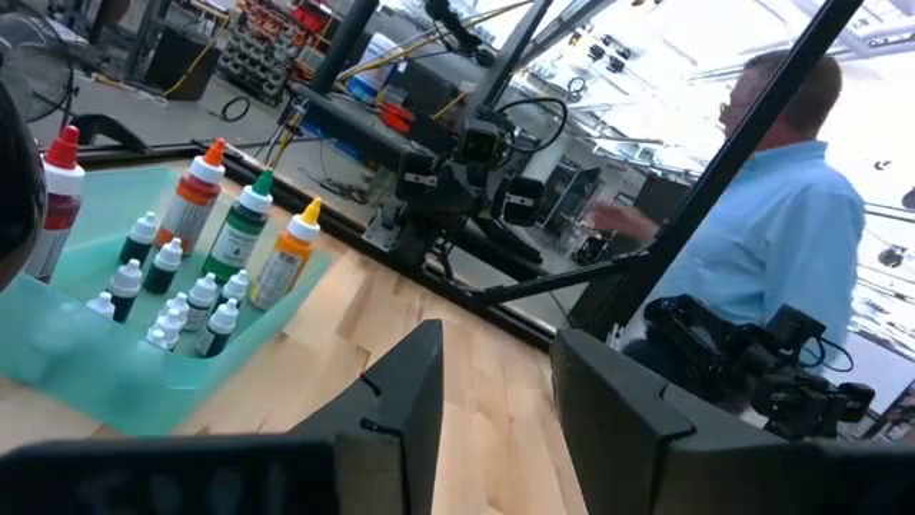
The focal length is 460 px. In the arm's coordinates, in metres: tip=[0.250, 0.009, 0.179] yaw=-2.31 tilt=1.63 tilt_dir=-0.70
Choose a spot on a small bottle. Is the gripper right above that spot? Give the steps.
Small bottle: at (283, 272)
Spot straight below the gripper: below the image
Gap right in the image ≈ -0.098 m
Gap up in the image ≈ 0.240 m
Image right, in the arm's axes = (cos(yaw), sin(yaw)) = (cos(-2.31), sin(-2.31)) = (-0.674, -0.739)
Image up, in the arm's axes = (-sin(yaw), cos(yaw)) = (0.739, -0.674)
Move = gap right * image right + gap up * image up = -0.098 * (-0.674, -0.739) + 0.240 * (0.739, -0.674) = (0.243, -0.089) m
Target = tip + move = (0.250, 0.009) + (0.243, -0.089) = (0.493, -0.080) m
Length of the move = sqrt(0.243^2 + (-0.089)^2) = 0.259 m
Lined up (within 0.02 m)? 0.259 >= 0.02, so no
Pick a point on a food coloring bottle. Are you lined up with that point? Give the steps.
Food coloring bottle: at (249, 213)
Spot straight below the gripper: below the image
Gap right in the image ≈ -0.137 m
Gap up in the image ≈ 0.232 m
Image right, in the arm's axes = (cos(yaw), sin(yaw)) = (cos(-2.31), sin(-2.31)) = (-0.674, -0.739)
Image up, in the arm's axes = (-sin(yaw), cos(yaw)) = (0.739, -0.674)
Move = gap right * image right + gap up * image up = -0.137 * (-0.674, -0.739) + 0.232 * (0.739, -0.674) = (0.264, -0.055) m
Target = tip + move = (0.250, 0.009) + (0.264, -0.055) = (0.514, -0.046) m
Length of the move = sqrt(0.264^2 + (-0.055)^2) = 0.270 m
Lined up (within 0.02 m)? 0.270 >= 0.02, so no
